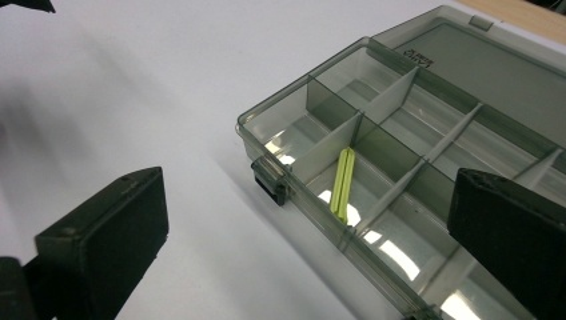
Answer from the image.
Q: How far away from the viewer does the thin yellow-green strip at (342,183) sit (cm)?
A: about 19.5 centimetres
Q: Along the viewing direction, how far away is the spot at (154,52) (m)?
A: about 0.288 metres
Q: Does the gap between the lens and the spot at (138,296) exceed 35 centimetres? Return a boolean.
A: false
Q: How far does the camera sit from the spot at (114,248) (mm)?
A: about 62 millimetres
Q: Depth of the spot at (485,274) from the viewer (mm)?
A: about 170 millimetres
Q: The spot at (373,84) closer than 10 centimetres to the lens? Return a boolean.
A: false
